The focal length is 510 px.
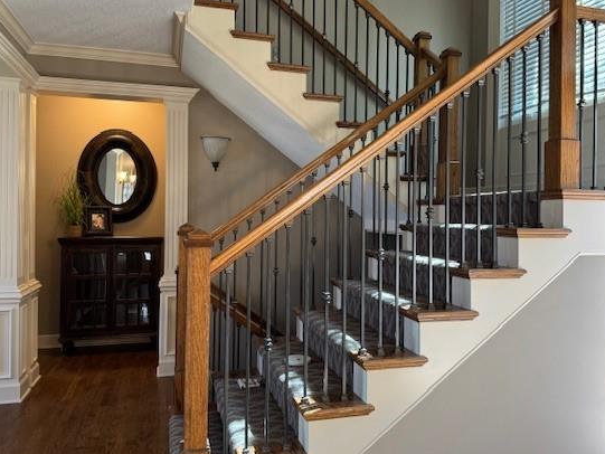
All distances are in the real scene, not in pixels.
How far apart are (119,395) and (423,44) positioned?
11.6 feet

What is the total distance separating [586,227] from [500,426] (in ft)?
3.45

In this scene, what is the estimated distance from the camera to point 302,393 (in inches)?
93.5

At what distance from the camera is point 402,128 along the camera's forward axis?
7.62 feet

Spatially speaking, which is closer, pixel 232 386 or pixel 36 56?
pixel 232 386

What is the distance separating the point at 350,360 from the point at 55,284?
405cm

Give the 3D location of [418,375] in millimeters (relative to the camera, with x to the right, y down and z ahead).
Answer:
(524, 666, 2279)

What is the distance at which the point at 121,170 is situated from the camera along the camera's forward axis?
18.0 ft

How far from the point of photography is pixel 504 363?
7.87 feet

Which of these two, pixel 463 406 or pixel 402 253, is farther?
pixel 402 253

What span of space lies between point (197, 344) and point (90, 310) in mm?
3362

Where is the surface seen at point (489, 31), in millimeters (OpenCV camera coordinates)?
(1701, -1778, 4510)

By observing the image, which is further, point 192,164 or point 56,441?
point 192,164

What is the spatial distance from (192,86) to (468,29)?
2.76m

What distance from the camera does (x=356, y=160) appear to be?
2.25 metres

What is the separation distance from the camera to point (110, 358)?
16.2 ft

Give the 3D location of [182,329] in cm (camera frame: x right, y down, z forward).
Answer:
(-66, 56, 283)

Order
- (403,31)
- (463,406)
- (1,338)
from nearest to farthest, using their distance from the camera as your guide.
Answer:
1. (463,406)
2. (1,338)
3. (403,31)

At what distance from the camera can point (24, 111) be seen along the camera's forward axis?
154 inches

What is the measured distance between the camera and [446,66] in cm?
335

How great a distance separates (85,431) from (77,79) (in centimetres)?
264

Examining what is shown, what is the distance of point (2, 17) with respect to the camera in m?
3.22

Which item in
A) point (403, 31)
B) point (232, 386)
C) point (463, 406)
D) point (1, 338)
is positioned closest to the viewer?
point (463, 406)
